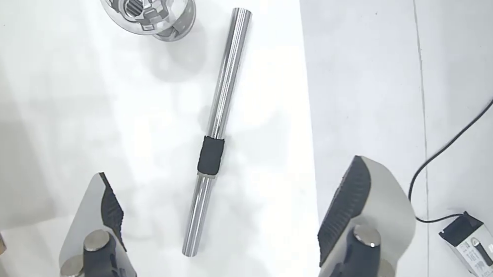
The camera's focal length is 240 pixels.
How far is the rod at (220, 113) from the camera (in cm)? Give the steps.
True size: about 23.6 cm
Endpoints: (188, 256), (244, 9)
Size in pixels = sqrt((244 - 188)^2 + (256 - 9)^2) = 253 px
Depth = focal length * true size / size in pixels = 240 * 23.6 / 253 = 22.4 cm
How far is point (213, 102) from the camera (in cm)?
21.2
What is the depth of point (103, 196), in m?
0.10
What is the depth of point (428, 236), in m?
0.80
